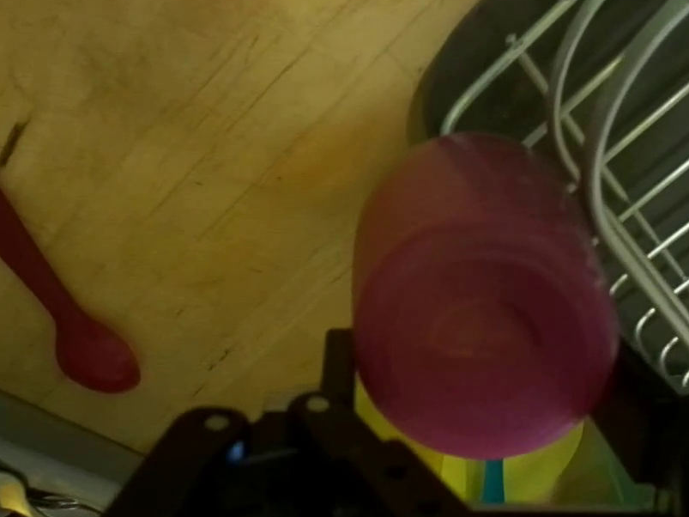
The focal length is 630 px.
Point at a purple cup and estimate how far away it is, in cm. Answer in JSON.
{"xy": [481, 287], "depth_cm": 13.7}
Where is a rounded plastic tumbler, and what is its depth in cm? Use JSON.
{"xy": [481, 321], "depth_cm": 14.0}
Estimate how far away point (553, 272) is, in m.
0.134
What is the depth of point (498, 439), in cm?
14.8
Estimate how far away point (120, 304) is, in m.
0.292
